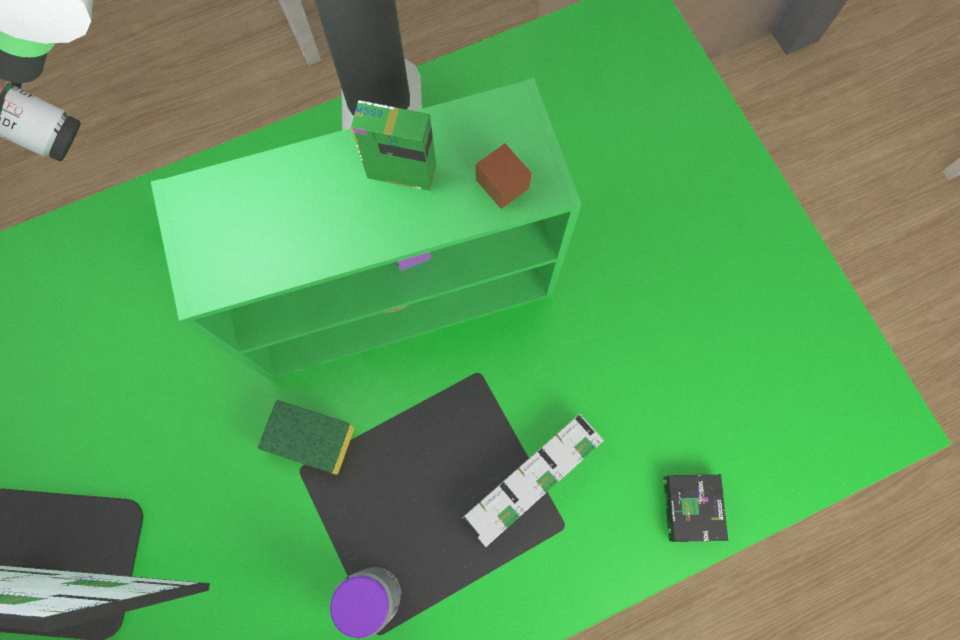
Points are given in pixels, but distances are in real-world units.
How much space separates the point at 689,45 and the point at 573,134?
9.51 inches

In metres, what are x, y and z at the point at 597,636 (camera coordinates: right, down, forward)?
(0.279, 0.751, 1.716)

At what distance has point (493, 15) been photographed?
7.153 ft

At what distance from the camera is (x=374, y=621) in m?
0.787

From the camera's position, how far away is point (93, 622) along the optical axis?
0.892 meters

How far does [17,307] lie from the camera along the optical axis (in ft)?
3.317

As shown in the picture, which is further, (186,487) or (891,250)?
(891,250)

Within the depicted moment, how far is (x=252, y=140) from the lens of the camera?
3.545ft

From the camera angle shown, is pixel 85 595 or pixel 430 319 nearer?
pixel 85 595

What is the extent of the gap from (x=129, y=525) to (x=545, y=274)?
62.6cm

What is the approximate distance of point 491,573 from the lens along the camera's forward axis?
91.6 centimetres

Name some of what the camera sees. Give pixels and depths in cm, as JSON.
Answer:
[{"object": "jar", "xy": [365, 602], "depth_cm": 79.2}]

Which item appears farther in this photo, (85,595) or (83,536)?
(83,536)

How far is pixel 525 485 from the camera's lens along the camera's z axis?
2.975ft

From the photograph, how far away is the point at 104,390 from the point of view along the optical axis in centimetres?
97.9

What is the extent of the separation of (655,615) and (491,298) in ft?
3.640

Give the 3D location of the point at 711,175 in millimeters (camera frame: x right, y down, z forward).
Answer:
(341, -213, 1064)

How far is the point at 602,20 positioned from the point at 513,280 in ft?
1.503
